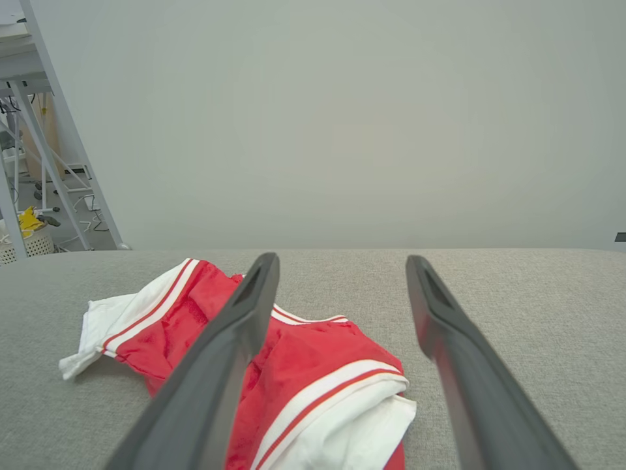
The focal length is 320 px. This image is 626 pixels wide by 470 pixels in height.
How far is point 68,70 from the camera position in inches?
26.77

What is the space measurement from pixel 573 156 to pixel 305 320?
21.65 inches

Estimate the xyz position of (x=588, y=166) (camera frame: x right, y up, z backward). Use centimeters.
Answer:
(48.4, 12.1, -52.4)

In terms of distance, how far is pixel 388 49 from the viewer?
20.47 inches

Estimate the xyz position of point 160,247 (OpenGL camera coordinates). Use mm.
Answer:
(-396, -31, -850)

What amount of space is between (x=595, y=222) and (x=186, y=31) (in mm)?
841

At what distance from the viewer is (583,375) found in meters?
0.233

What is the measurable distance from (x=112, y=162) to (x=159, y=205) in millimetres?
142

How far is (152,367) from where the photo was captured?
25.4 centimetres

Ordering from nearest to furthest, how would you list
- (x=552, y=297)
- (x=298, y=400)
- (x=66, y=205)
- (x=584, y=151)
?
(x=298, y=400), (x=552, y=297), (x=584, y=151), (x=66, y=205)

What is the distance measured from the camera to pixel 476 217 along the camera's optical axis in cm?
61.2

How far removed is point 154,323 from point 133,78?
56.1 cm

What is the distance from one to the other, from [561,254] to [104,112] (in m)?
0.890

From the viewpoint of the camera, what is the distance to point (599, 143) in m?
0.505

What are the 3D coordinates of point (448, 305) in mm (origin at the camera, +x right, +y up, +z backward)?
(36, -19, -83)

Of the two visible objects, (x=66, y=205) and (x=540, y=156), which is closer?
(x=540, y=156)

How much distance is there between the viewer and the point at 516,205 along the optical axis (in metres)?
0.583

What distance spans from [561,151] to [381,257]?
0.388 meters

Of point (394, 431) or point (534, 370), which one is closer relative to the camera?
point (394, 431)

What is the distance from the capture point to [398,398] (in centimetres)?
20.9

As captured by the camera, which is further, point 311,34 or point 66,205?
point 66,205

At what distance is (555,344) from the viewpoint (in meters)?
0.263

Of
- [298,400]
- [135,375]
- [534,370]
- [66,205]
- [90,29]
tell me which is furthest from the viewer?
[66,205]
